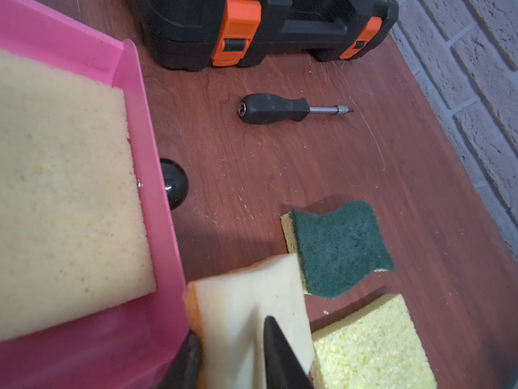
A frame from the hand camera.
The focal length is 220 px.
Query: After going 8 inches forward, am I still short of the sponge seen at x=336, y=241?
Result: no
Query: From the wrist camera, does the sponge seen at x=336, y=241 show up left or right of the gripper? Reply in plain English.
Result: To line up with the sponge seen at x=336, y=241, the gripper must shift right.
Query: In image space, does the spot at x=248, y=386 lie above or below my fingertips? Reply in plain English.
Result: The spot at x=248, y=386 appears below the fingertips in the photo.
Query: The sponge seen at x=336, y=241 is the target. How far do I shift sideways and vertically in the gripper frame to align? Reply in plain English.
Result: Aligning the claw with the sponge seen at x=336, y=241 in gripper coordinates takes 3.6 inches right and 1.3 inches down.
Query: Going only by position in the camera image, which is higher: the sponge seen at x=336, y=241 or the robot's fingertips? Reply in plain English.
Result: In the camera image, the sponge seen at x=336, y=241 appears higher than the robot's fingertips.
